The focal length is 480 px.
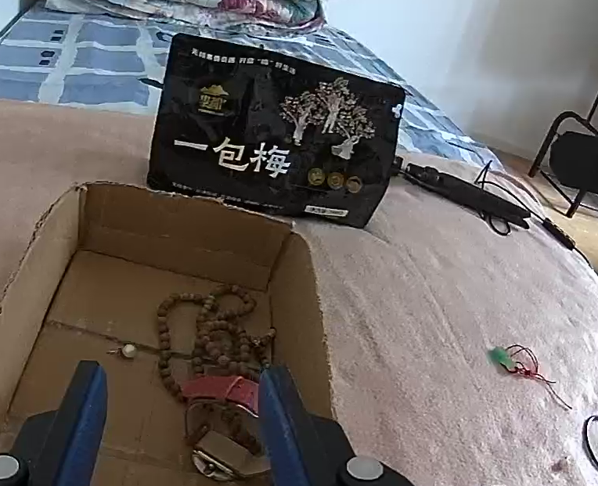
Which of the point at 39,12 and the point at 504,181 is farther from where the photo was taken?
the point at 39,12

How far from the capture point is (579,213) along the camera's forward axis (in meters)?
2.031

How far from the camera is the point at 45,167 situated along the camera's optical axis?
416 millimetres

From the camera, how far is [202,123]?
0.420 m

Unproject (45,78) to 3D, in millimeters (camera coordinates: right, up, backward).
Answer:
(-363, 251, -617)

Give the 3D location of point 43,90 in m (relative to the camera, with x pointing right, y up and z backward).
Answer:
(-0.342, 0.217, -0.577)

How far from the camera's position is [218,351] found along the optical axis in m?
0.308

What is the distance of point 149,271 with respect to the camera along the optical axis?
34.7 cm

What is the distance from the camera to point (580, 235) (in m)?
1.800

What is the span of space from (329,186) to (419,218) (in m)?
0.166

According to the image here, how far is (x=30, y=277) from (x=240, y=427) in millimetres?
148

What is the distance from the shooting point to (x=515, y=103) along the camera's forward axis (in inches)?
84.50

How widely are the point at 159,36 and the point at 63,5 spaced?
26.6cm

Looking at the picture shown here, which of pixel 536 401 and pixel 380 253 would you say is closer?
pixel 536 401

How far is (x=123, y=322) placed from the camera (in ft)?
0.985

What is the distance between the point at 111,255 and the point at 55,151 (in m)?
0.178

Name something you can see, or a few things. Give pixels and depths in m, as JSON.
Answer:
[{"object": "green-and-red trinket", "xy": [518, 364], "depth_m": 0.423}, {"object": "black snack bag", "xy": [275, 148], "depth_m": 0.453}, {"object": "open cardboard box", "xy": [302, 292], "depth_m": 0.318}, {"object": "red watch", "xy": [225, 390], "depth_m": 0.229}, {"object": "single pearl", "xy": [129, 352], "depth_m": 0.283}]

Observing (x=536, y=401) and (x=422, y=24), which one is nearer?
(x=536, y=401)
